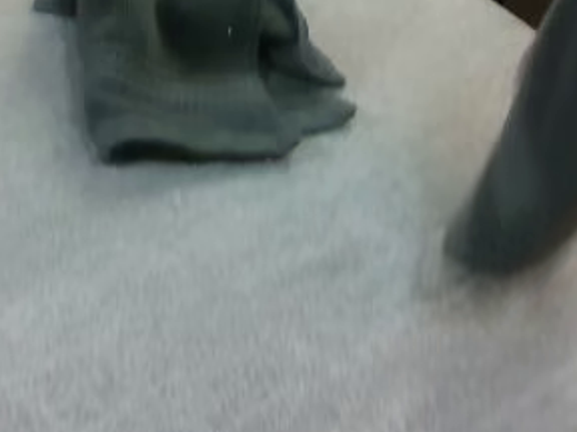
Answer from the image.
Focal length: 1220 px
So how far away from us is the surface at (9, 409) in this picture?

52.9 cm

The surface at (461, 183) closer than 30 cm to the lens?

No

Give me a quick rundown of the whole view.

A dark grey-green piece of cloth lies bunched up at the top left on a pale surface. A blurry dark shape, possibly a gripper finger, comes in from the right edge. The picture is soft and grainy, with a small dark patch in the top right corner.

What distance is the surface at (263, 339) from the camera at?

58.0 cm

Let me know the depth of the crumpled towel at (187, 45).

69.5 cm

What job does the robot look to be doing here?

Probably handling or folding cloth

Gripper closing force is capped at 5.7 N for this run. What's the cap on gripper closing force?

5.7 N

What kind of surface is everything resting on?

A pale, whitish-grey surface

